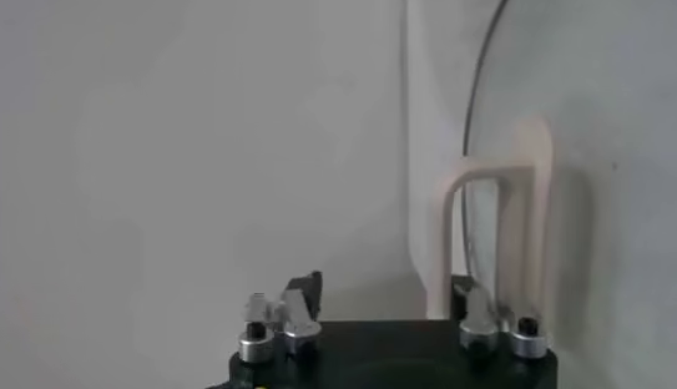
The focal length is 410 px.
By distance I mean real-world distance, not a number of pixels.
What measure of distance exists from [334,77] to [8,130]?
0.417 m

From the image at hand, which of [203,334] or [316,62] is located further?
[203,334]

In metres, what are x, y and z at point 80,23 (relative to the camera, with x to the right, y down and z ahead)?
(-0.307, -0.204, 0.494)

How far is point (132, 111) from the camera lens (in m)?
0.529

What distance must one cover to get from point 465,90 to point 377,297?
395mm

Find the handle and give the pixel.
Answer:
[504, 222]

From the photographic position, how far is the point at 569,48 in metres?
0.178

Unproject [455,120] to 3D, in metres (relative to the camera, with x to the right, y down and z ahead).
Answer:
(0.100, -0.063, 0.342)

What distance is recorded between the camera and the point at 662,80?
13.1 centimetres

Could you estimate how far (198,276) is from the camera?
1.983 ft

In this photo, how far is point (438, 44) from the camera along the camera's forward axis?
37.4 centimetres

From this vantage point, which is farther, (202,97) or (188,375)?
(188,375)

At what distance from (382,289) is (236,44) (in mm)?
398

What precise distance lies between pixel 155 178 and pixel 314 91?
0.799 feet

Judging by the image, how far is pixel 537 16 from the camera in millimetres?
199

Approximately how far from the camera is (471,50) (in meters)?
0.292

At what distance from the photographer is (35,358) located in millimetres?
636
